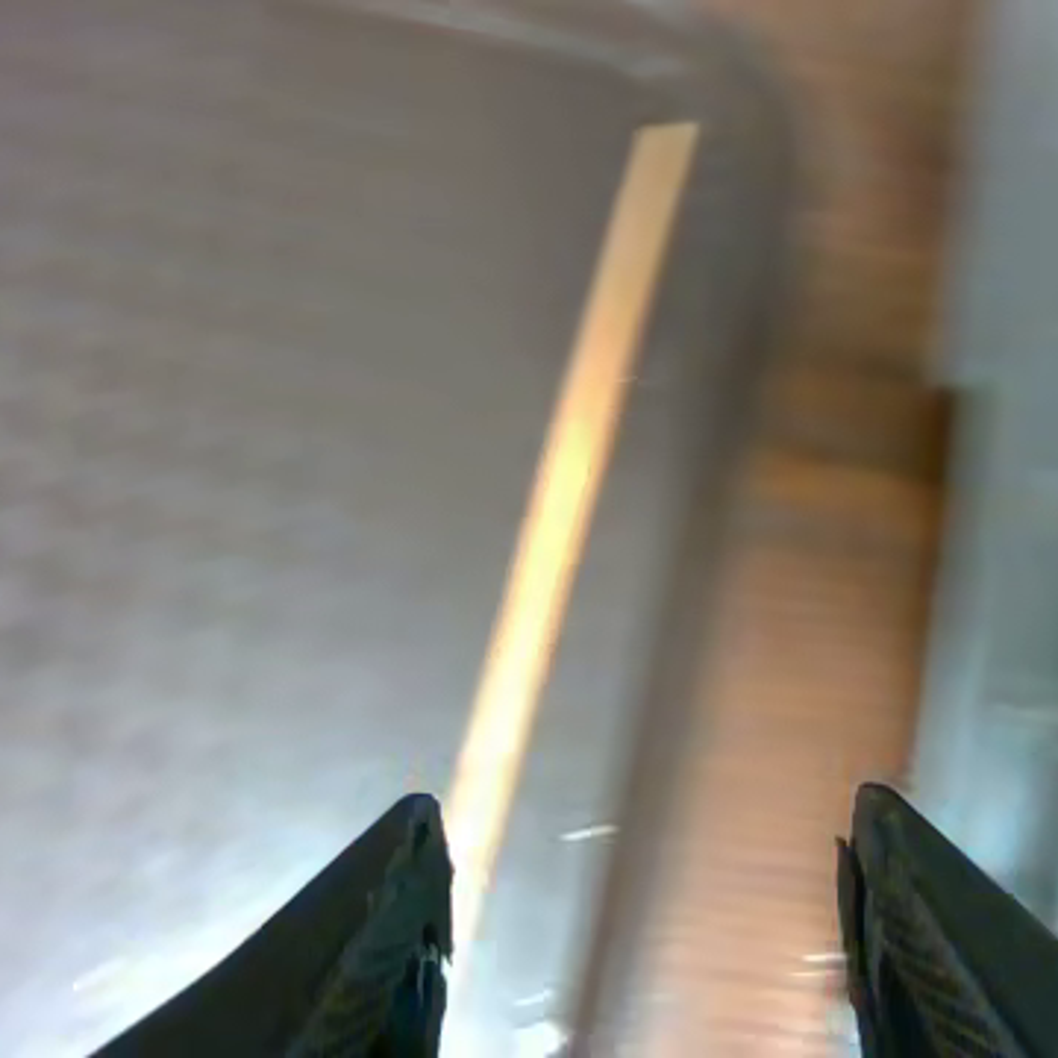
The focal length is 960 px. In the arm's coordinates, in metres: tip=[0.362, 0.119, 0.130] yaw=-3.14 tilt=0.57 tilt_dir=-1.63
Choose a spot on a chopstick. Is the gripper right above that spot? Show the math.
Chopstick: pixel (562, 530)
Going straight down, the gripper lands at: (606, 751)
Error right in the image ≈ -0.012 m
Error up in the image ≈ 0.053 m
Image right, in the arm's axes = (cos(yaw), sin(yaw)) = (cos(-3.14), sin(-3.14)) = (-1.000, -0.002)
Image up, in the arm's axes = (-sin(yaw), cos(yaw)) = (0.002, -1.000)
Move = error right × image right + error up × image up = -0.012 × (-1.000, -0.002) + 0.053 × (0.002, -1.000) = (0.012, -0.053) m
New position = tip + move = (0.362, 0.119) + (0.012, -0.053) = (0.374, 0.066) m
Distance to move = √(0.012² + (-0.053)²) = 0.054 m
Lined up (within 0.02 m)? 0.054 ≥ 0.02, so no
